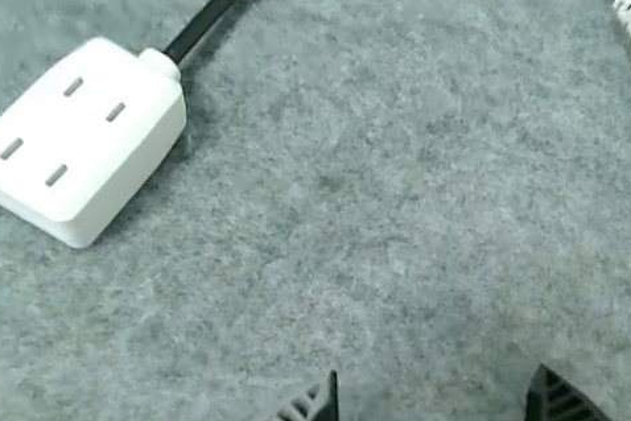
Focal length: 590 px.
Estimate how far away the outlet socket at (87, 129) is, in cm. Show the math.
Actual size ~ 5.1 cm
Opposite edges: (15, 214), (155, 50)
Size in pixels = sqrt((155 - 15)**2 + (214 - 50)**2) = 216 px
Depth = focal length * actual size / size in pixels = 590 * 5.1 / 216 = 13.9 cm
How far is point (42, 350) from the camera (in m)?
0.134
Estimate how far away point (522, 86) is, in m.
0.186
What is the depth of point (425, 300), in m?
0.159
